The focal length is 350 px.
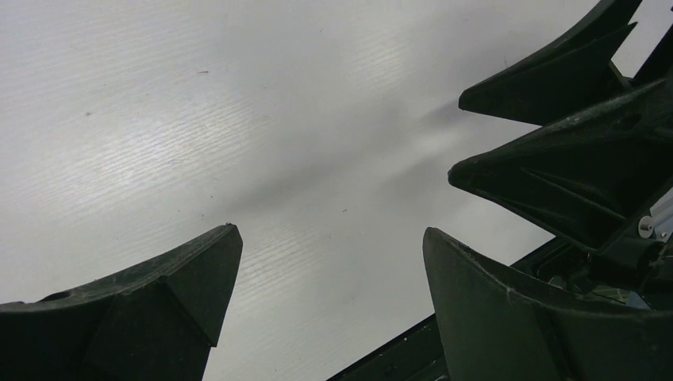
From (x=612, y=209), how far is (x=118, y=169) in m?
0.321

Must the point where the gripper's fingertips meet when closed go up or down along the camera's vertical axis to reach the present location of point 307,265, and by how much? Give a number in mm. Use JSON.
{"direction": "down", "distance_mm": 49}

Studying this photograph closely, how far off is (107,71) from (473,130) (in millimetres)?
338

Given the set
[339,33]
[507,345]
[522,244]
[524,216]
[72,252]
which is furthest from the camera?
[522,244]

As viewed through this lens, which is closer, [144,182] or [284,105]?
[144,182]

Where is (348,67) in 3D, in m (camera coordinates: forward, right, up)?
(0.319, 0.006, 0.118)

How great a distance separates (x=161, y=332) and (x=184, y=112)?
9.19 inches

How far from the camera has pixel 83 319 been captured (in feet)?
0.199

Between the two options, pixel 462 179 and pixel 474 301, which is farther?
pixel 462 179

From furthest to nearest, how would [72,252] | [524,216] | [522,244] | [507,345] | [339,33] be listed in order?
1. [522,244]
2. [339,33]
3. [72,252]
4. [524,216]
5. [507,345]

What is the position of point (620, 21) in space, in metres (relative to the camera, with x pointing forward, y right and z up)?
(0.201, 0.164, 0.102)

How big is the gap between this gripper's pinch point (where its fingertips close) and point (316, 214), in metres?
0.171

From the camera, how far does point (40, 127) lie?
0.251m

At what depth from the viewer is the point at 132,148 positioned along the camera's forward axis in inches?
10.62

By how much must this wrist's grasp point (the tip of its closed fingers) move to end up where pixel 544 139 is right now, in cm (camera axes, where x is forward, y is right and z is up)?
(0.8, 9.8, 4.2)

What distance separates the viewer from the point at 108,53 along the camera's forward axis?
0.854ft

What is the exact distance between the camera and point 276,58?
0.981 ft

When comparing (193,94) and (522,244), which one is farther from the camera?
(522,244)

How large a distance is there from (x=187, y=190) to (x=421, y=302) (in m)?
0.254

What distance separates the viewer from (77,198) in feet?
0.855

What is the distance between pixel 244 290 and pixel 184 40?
215mm

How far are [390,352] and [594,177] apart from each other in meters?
0.270

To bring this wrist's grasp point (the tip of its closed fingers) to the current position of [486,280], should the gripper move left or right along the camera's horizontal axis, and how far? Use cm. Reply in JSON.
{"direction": "right", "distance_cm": 4.1}

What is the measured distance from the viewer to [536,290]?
0.080 meters

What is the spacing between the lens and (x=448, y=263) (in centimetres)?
11.2

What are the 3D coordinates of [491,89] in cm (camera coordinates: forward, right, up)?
(24.3, 10.7, 7.5)

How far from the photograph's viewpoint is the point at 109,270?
0.271 m
